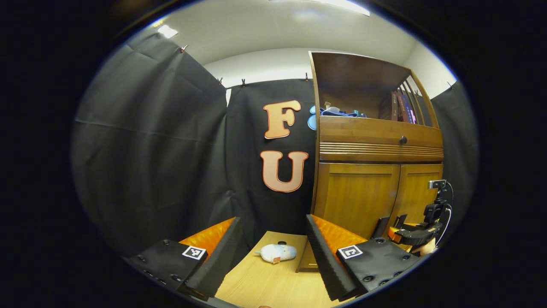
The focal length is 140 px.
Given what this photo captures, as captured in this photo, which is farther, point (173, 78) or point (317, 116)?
point (173, 78)

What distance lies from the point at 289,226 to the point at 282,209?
0.167 m

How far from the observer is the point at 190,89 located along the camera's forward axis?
25.19 inches

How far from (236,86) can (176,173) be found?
1.003m

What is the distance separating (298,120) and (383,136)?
65.2cm

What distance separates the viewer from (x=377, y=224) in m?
0.302

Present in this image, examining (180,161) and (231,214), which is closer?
(180,161)

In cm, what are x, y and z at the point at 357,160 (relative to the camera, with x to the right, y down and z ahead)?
(23.9, 1.5, 33.8)

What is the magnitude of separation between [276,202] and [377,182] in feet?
2.424

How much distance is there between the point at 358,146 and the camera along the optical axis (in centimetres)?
33.7

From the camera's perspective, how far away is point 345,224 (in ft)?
1.129

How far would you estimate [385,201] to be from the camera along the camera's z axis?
1.008ft

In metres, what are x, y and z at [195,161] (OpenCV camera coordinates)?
(-0.478, 0.045, 0.732)

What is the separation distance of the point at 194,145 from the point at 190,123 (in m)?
0.156

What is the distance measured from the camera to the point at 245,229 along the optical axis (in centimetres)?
94.6

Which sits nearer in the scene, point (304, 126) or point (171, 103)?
point (171, 103)

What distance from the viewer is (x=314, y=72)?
43.3cm

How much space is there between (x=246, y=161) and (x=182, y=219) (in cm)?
66.0

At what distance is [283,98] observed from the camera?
97.3 cm

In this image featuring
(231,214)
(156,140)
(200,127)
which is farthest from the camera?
(231,214)

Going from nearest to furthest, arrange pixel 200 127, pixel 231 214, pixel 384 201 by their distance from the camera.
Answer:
pixel 384 201 → pixel 200 127 → pixel 231 214

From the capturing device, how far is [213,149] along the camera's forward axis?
2.991 ft

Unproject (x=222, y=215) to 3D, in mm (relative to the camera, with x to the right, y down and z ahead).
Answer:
(-368, 492, 854)
